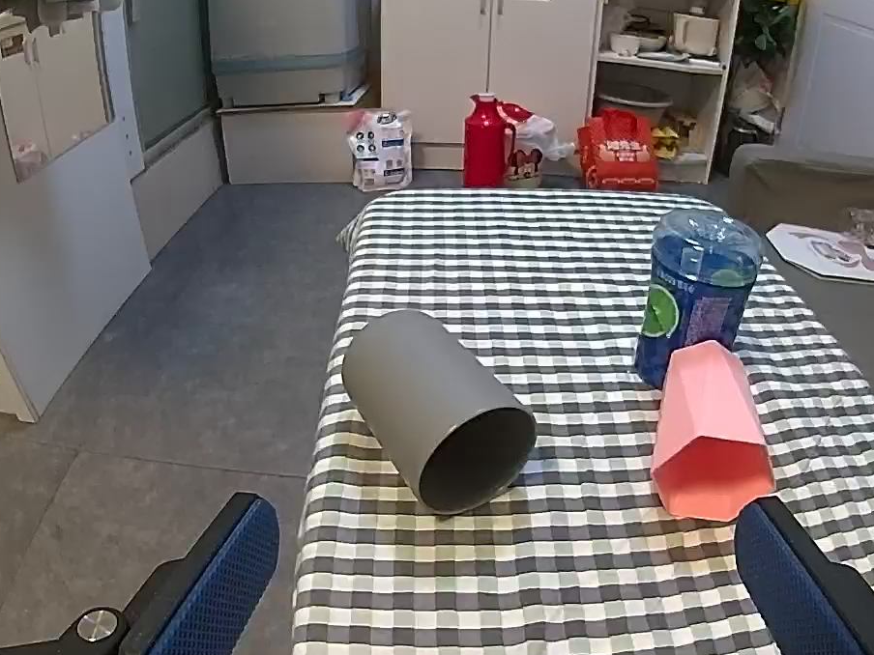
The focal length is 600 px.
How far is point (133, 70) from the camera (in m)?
1.28
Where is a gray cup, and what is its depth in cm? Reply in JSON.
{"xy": [449, 426], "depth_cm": 26.7}
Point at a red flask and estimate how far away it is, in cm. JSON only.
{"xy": [486, 134], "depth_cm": 160.9}
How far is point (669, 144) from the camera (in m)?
2.01
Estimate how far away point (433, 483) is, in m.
0.31
